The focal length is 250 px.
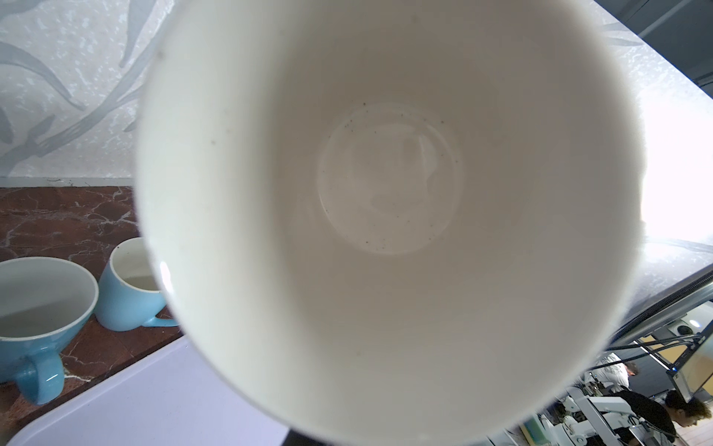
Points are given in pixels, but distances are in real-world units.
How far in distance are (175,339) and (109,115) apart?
1.225 feet

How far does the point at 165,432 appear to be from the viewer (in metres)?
0.305

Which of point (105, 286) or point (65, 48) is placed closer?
point (105, 286)

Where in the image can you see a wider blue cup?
(42,309)

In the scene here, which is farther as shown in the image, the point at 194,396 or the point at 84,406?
the point at 194,396

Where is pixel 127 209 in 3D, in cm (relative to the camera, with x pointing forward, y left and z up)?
(46.2, 42.1, 2.2)

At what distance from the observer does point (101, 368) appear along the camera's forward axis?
0.305m

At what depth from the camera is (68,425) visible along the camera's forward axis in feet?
0.851

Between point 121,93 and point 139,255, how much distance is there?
0.896ft

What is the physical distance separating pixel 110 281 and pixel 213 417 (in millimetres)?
216

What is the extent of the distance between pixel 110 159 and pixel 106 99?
0.117m

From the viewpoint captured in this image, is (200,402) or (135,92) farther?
(135,92)

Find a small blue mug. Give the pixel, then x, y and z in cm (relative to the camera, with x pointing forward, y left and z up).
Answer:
(127, 285), at (28.7, 26.2, -6.8)

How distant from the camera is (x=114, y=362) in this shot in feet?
1.039

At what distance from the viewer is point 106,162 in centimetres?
47.6

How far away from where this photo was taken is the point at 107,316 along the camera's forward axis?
31.5 centimetres

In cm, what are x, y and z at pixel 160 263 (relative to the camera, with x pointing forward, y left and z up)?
(5.1, 4.0, -0.8)

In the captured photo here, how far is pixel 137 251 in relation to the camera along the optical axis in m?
0.340

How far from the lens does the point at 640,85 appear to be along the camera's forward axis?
0.600 m
